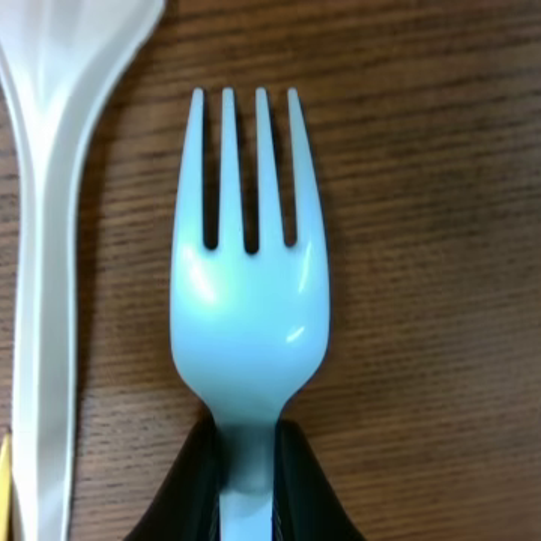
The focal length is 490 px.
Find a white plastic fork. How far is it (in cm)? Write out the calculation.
Pixel: (247, 299)
Opposite edges: (170, 314), (328, 314)
Span in pixels = 328 − 170 = 158 px
Real span ≈ 2.7 cm
Distance from the camera = focal length × real span / span in pixels = 490 × 2.7 / 158 = 8.4 cm
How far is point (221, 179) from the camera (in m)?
0.077
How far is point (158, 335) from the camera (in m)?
0.089
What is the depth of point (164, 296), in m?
0.086
